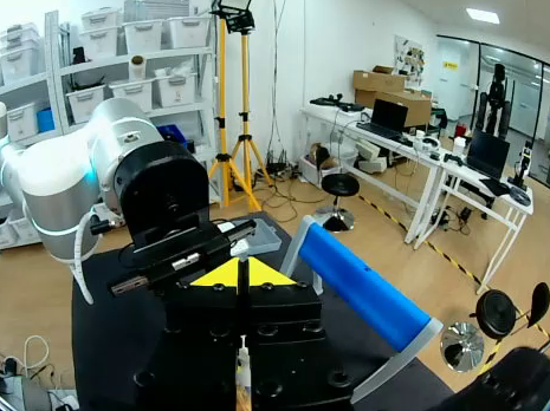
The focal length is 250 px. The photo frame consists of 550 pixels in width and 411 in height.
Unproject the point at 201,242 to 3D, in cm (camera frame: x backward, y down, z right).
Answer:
(-18.8, 3.0, -5.6)

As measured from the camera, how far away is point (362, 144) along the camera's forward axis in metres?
2.926

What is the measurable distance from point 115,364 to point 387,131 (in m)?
2.203

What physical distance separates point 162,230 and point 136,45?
1708 millimetres

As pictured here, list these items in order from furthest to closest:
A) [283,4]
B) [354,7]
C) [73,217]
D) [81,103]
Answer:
[354,7], [283,4], [81,103], [73,217]

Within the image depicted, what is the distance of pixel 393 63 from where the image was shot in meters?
3.286

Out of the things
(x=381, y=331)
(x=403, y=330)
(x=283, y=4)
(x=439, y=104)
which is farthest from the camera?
(x=439, y=104)

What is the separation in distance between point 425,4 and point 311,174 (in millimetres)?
3796

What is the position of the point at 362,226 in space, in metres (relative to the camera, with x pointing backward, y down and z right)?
(-2.096, 0.195, 0.767)

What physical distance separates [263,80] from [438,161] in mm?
1828

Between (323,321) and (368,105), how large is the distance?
123.87 inches

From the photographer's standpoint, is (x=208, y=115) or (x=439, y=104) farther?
(x=439, y=104)

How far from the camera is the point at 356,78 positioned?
110.82 inches

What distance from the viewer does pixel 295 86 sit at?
101.63 inches

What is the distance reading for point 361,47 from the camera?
2804mm

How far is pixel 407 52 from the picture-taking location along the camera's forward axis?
10.986ft

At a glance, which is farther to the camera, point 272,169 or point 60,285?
point 272,169

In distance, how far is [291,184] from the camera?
8.839 ft

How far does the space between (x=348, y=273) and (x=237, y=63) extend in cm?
227.8

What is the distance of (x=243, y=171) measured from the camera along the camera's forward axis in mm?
2637

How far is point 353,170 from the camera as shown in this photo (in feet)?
8.583

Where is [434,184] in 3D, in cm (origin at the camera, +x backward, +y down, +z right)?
(-162.0, -11.0, 122.4)

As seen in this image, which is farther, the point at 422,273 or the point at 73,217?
the point at 422,273
